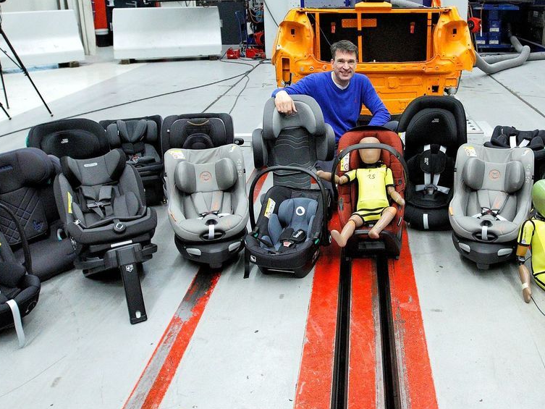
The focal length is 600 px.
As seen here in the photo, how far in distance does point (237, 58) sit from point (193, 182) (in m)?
10.7

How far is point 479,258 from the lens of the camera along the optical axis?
164 inches

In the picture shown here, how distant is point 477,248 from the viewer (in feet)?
13.8

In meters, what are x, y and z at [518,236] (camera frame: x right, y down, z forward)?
(1.69, 0.22, 4.10)

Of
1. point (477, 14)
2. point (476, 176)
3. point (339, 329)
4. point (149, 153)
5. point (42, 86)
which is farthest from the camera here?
point (477, 14)

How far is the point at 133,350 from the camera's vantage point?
11.8 feet

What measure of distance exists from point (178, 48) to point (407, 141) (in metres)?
10.1

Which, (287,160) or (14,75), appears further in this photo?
(14,75)

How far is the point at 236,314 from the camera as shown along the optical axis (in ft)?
12.9

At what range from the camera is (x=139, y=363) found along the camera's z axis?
3.47 m

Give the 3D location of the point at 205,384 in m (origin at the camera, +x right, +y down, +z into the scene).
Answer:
(-0.36, 0.97, 3.25)

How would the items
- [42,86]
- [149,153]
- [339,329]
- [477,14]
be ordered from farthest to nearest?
[477,14]
[42,86]
[149,153]
[339,329]

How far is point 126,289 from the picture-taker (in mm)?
3917

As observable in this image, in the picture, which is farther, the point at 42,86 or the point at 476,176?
the point at 42,86

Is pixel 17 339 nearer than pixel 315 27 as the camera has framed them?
Yes

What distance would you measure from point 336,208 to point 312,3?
5482 millimetres

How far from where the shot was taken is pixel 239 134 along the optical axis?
7.78 m

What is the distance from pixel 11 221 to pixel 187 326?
1.90 m

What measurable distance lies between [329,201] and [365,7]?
3438 mm

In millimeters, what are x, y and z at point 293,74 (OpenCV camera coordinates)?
(260, -1608, 7419)

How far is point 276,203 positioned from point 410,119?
59.4 inches

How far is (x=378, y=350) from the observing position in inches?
138

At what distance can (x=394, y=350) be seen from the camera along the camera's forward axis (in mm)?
3491
